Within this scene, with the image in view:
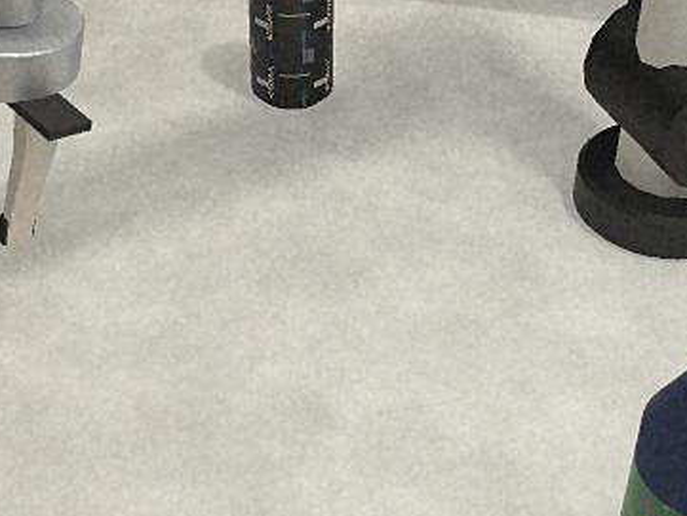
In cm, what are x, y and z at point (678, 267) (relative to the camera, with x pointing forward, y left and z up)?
(85.8, -21.9, -0.6)

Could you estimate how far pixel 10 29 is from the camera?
24.48 inches

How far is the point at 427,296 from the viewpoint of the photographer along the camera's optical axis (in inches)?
32.83

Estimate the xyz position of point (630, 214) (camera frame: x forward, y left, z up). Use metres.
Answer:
(0.849, -0.186, 0.028)

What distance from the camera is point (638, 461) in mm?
573

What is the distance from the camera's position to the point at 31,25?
62.9cm

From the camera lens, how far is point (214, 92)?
1.009 m

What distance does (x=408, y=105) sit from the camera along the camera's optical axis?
999 millimetres

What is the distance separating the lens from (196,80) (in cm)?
102.1

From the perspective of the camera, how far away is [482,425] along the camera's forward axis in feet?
2.464
